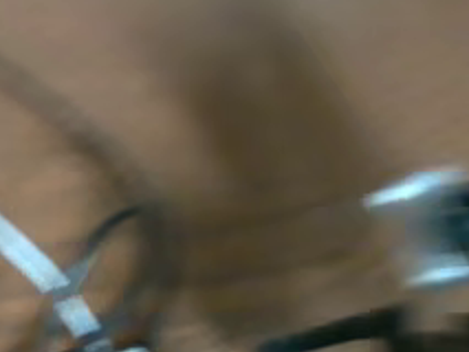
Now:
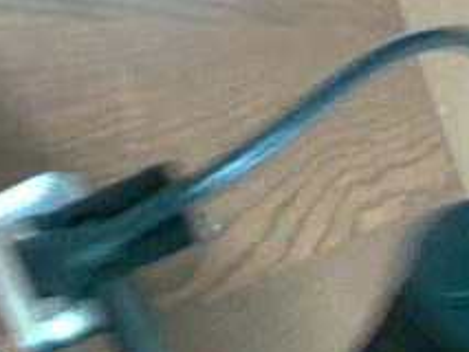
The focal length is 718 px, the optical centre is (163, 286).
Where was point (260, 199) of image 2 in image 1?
hidden
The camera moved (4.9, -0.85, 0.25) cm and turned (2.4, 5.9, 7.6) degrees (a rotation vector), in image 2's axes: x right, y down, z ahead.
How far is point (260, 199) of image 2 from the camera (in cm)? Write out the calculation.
Same point in image 1: hidden, so can't triangulate
Depth by eye ~ 52.7 cm
